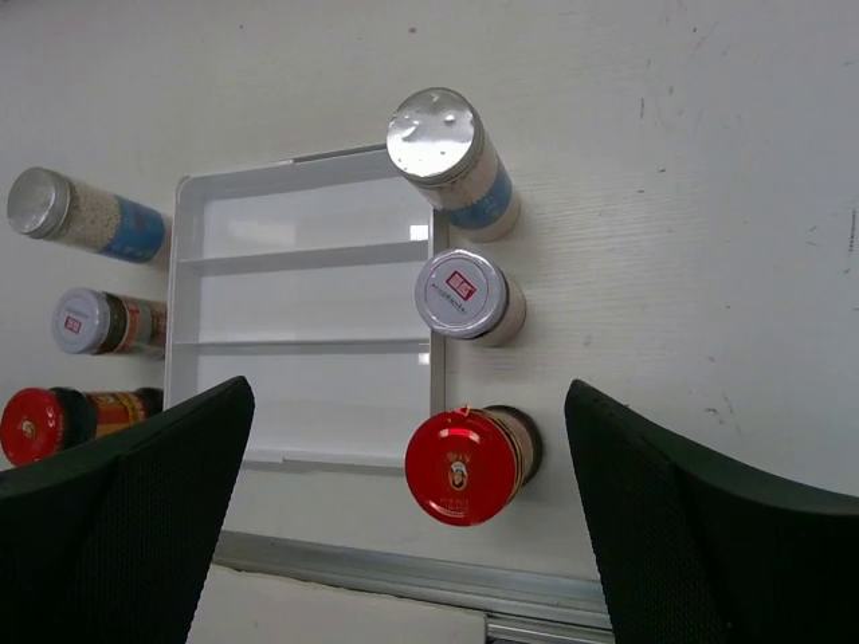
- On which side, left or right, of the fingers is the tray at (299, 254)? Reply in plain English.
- Left for the tray at (299, 254).
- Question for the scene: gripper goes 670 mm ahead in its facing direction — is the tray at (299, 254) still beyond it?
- No.
